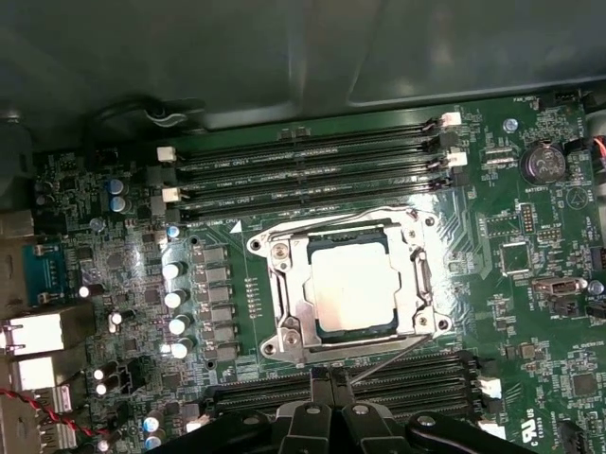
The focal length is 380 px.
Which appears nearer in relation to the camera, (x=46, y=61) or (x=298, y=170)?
(x=46, y=61)

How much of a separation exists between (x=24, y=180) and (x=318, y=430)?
0.625ft

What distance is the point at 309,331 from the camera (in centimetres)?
19.3

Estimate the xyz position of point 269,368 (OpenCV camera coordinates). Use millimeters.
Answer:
(-18, 73, 199)

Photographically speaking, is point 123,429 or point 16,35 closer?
point 16,35

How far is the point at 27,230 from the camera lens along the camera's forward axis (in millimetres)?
172

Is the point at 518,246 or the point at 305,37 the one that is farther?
the point at 518,246

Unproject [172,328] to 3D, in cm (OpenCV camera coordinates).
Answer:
(-6.7, 5.0, 19.0)

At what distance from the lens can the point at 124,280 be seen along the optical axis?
0.198 meters

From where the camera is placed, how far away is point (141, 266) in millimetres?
198

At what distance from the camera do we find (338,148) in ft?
0.659

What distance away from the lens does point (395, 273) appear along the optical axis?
196 mm

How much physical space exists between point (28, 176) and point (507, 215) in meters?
0.236

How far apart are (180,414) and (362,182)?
0.157 meters

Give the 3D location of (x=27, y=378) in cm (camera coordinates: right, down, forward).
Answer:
(-12.5, 6.7, 16.8)

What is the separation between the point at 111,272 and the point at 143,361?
0.050 meters

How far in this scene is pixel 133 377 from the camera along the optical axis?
0.188m

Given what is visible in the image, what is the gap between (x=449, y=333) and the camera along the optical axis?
202 millimetres

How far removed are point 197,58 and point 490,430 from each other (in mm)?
213

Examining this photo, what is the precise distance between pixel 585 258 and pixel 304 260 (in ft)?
0.513

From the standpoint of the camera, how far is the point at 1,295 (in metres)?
0.170
